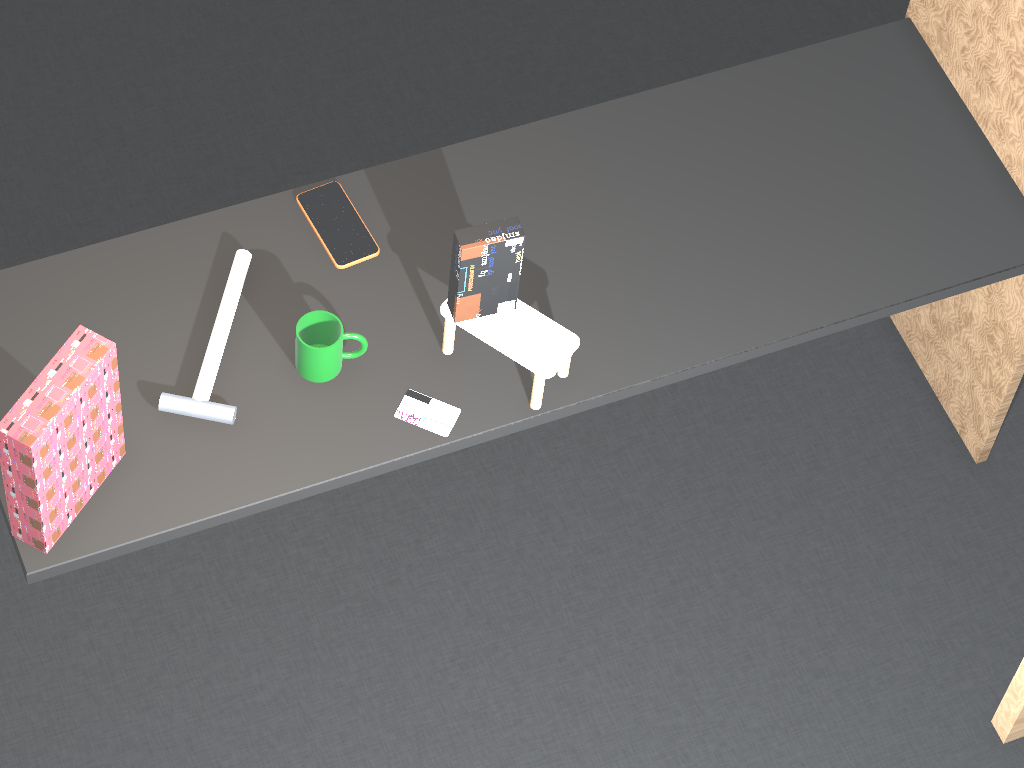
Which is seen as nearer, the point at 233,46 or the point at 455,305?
the point at 455,305

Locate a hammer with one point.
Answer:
(213, 355)

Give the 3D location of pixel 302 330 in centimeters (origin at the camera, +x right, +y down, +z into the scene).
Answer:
(-30.8, -7.9, 385.6)

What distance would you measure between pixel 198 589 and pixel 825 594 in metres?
1.057

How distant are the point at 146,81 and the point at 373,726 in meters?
1.408

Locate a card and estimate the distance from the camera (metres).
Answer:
[427,413], 3.859 metres

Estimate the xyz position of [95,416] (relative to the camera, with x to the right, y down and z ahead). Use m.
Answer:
(-0.573, 0.045, 3.606)

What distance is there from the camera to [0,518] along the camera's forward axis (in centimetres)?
440.9

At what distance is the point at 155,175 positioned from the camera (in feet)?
15.854

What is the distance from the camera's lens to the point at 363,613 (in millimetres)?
4361

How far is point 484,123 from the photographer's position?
195.25 inches

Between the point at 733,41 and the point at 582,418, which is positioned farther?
the point at 733,41

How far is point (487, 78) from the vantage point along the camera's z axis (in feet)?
16.473

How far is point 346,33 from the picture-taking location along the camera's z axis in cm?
505.7

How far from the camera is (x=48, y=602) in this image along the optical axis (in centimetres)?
432.8

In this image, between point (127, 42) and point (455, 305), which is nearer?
point (455, 305)

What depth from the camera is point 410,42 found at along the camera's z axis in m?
5.056

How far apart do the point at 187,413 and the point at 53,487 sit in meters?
0.290

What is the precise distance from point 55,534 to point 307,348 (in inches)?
17.78
